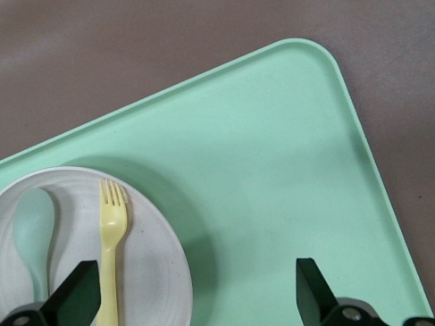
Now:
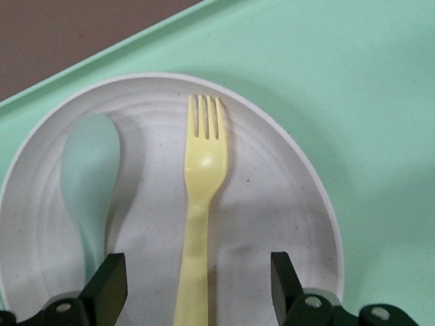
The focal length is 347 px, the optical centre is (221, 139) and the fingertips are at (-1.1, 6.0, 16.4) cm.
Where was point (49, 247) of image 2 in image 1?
[8, 278]
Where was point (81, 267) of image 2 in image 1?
[32, 291]
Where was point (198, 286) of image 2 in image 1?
[110, 301]
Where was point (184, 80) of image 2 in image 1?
[94, 173]
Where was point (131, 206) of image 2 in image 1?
[65, 248]
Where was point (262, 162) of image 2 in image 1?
[150, 220]
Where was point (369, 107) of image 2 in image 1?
[217, 185]
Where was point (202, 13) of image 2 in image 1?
[109, 119]
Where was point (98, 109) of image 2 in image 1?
[40, 183]
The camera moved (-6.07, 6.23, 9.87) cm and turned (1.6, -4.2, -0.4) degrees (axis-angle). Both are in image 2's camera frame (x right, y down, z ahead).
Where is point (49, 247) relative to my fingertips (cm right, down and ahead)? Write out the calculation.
Same point in image 1: (8, 278)
Lens distortion: small
Without the rotation = (8, 278) rotated by (-1.6, 4.2, 0.4) degrees = (38, 282)
Parallax in y = 282 - 247 = 35 px
Pixels from centre = 282 - 139 = 143 px
Depth = (focal length * move down - pixels from centre * move ahead) / parallax = (347 * 6.23 - 143 * 9.87) / 35 = (2161.81 - 1411.41) / 35 = 750.4 / 35 = 21.4 cm
Right of the camera = (x - centre x) * depth / focal length = (49 - 221) * 21.4 / 347 = -10.6 cm
Down from the camera = (y - centre y) * depth / focal length = (247 - 139) * 21.4 / 347 = 6.7 cm
From the fingertips = (right, down, depth) - fingertips = (-10.6, 6.7, 21.4) - (-1.1, 6.0, 16.4) = (-9.5, 0.7, 5.0) cm
Between the fingers? no
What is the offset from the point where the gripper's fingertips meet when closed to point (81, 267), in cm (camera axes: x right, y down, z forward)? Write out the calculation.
Same point in image 1: (32, 291)
Lens distortion: small
Without the rotation = (32, 291) rotated by (-1.6, 4.2, 0.4) degrees = (61, 296)
Parallax in y = 296 - 267 = 29 px
Pixels from centre = 296 - 139 = 157 px
Depth = (focal length * move down - pixels from centre * move ahead) / parallax = (347 * 6.23 - 157 * 9.87) / 29 = (2161.81 - 1549.59) / 29 = 612.22 / 29 = 21.1 cm
Right of the camera = (x - centre x) * depth / focal length = (81 - 221) * 21.1 / 347 = -8.5 cm
Down from the camera = (y - centre y) * depth / focal length = (267 - 139) * 21.1 / 347 = 7.8 cm
From the fingertips = (right, down, depth) - fingertips = (-8.5, 7.8, 21.1) - (-1.1, 6.0, 16.4) = (-7.4, 1.8, 4.7) cm
Between the fingers? no
